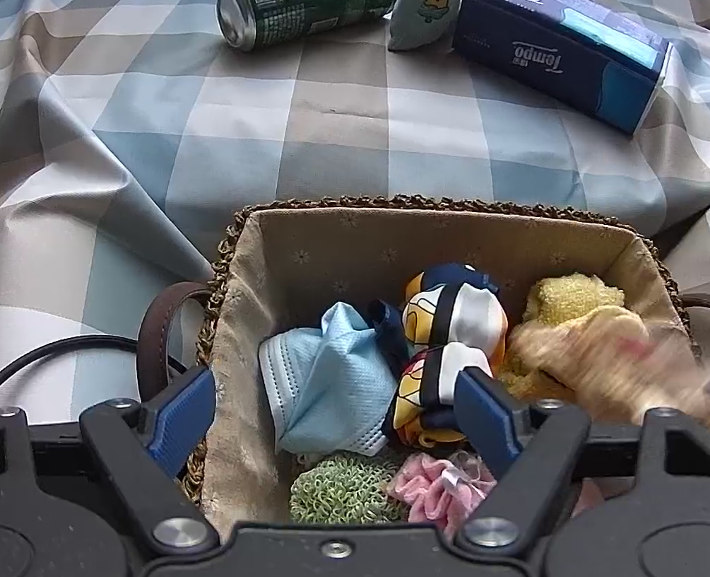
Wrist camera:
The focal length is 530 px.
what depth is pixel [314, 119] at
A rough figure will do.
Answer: 12 inches
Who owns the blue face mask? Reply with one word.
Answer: Unknown
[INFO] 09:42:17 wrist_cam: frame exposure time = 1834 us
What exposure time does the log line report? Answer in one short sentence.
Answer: The log line reports an exposure time of 1834 us.
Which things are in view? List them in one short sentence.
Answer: There is a lined basket holding a blue face mask, a patterned cloth bundle, a green scrubber-like item, a pink ruffled item and something fuzzy and yellow, plus a green can, a Tempo box and a gripper on or above a checkered cloth.
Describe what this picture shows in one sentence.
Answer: A black gripper with blue pads reaches over a lined basket of small cloth items on a checkered tablecloth, with a blurred hand-like shape at the right.
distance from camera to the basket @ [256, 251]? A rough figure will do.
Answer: 10 inches
